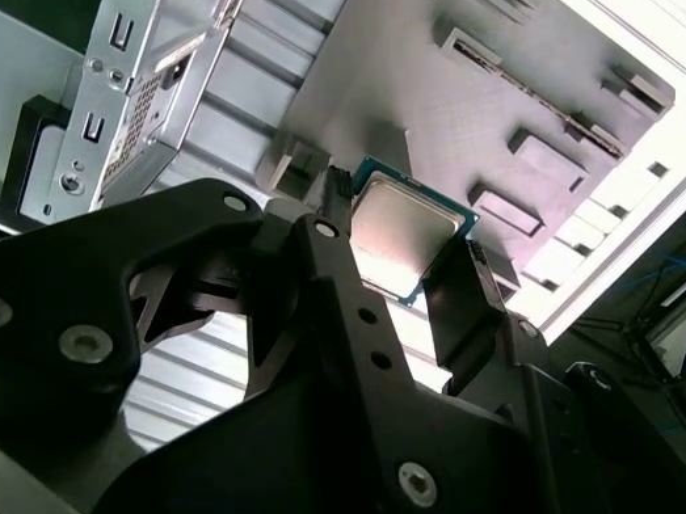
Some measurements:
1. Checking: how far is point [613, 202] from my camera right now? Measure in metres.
0.387 m
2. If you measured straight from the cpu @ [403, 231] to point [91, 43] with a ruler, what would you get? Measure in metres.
0.123 m
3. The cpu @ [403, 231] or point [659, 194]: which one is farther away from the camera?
point [659, 194]
